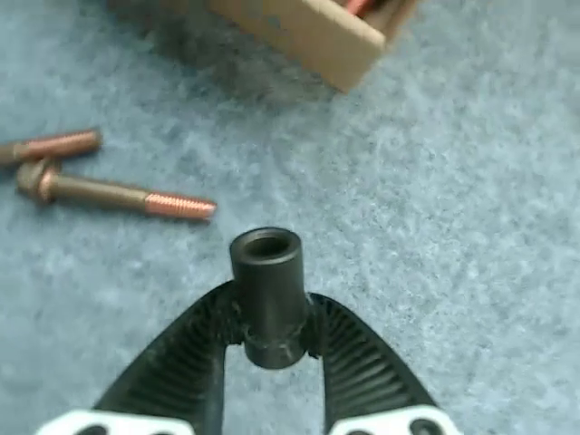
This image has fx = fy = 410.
Which has the lower depth value, point (491,107) or the black sleeve @ (265,263)? -> black sleeve @ (265,263)
How far does point (18,346) lie from the point of view of this shot? (Unit: millimeters) -> 168
Checking: how far is point (82,397) from my camera right now? (Unit: millimeters) -> 171
